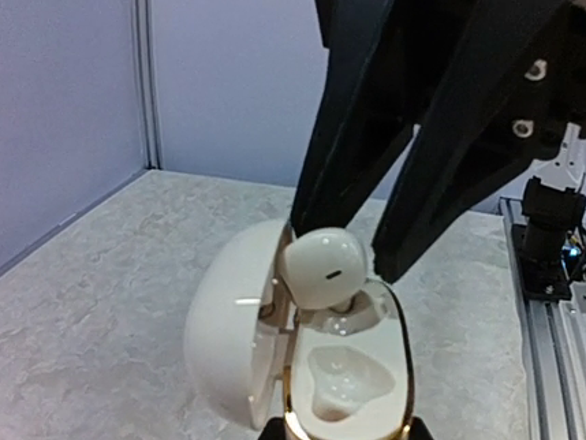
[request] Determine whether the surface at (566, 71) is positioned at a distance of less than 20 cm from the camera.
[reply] Yes
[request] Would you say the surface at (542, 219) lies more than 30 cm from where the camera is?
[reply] Yes
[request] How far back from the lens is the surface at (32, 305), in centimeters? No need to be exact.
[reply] Along the camera's viewing axis, the surface at (32, 305) is 55 cm out.
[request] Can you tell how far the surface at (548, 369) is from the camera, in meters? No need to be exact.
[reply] The z-distance from the camera to the surface at (548, 369) is 0.44 m.
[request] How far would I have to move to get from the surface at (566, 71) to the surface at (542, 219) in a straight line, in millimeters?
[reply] Taking depth into account, the surface at (566, 71) and the surface at (542, 219) are 514 mm apart.
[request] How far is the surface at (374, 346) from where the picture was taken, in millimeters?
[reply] Measured from the camera, the surface at (374, 346) is 83 mm away.
